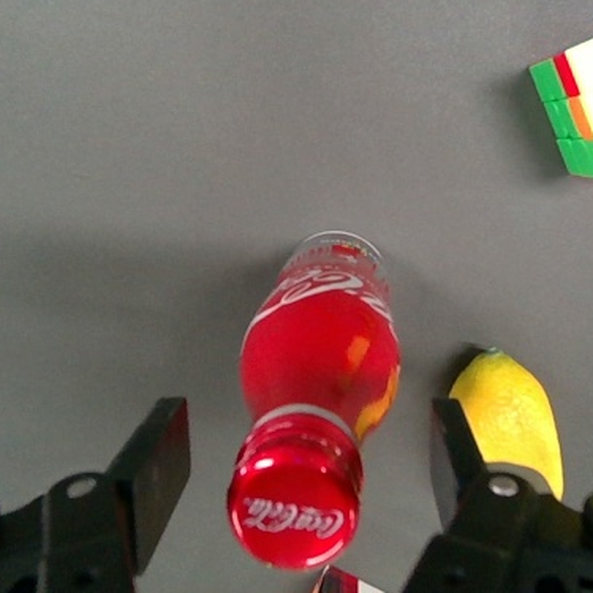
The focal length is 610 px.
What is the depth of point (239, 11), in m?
0.289
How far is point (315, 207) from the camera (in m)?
0.301
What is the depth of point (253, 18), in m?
0.289
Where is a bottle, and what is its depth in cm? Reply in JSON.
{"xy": [320, 351], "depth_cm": 16.6}
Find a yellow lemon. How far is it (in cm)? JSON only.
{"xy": [506, 404], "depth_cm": 27.0}
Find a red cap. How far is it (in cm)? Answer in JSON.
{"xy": [298, 475], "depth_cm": 12.2}
